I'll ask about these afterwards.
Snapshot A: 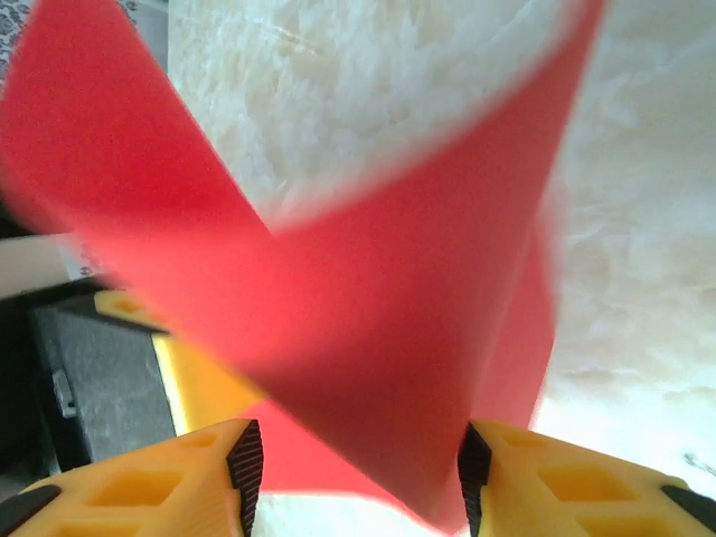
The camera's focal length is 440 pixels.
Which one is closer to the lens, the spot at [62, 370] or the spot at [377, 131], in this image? the spot at [62, 370]
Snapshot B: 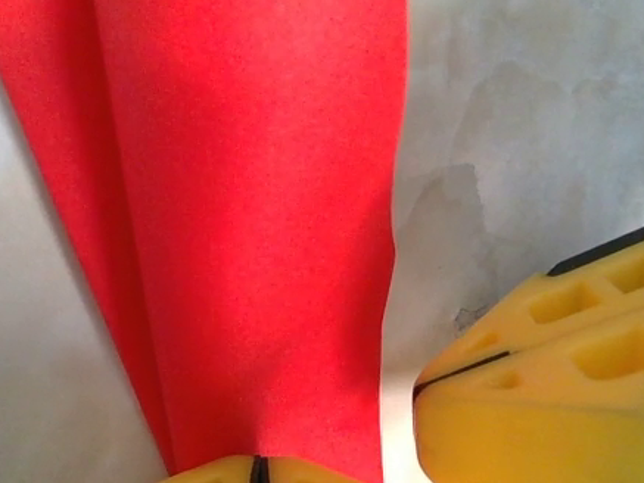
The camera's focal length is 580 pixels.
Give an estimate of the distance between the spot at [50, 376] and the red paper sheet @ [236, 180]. 1.5 inches
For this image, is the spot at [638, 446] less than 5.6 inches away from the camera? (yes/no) yes
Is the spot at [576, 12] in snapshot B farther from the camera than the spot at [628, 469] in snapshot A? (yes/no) yes
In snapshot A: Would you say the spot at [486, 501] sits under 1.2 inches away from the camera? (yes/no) no
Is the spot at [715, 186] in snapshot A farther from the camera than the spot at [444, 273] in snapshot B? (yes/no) yes
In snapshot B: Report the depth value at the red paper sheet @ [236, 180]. 3.5 inches
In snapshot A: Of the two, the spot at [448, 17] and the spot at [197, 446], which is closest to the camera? the spot at [197, 446]
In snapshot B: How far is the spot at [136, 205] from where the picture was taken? 3.1 inches
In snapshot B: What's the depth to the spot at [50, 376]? 2.9 inches
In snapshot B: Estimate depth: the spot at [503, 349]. 3.7 inches
